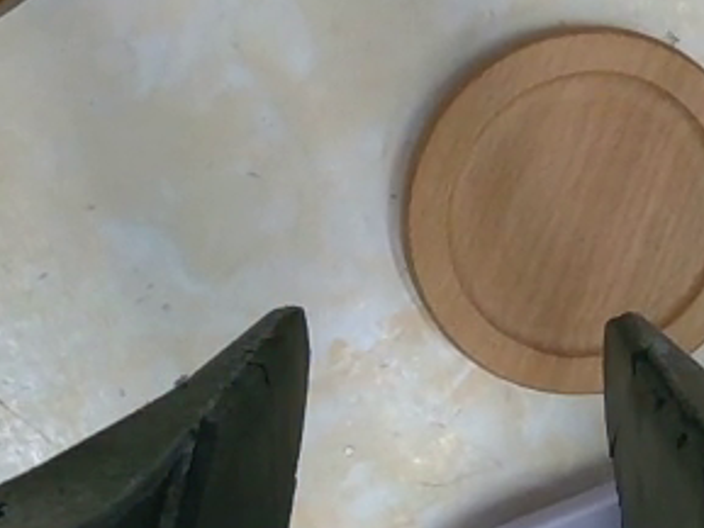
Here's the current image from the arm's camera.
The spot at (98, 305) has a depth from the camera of 23.0 cm.
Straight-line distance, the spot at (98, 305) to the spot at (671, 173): 14.0 cm.
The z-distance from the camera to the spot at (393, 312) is 23.4 cm.
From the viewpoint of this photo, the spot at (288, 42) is 21.8 cm away.
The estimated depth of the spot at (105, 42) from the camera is 21.7 cm.
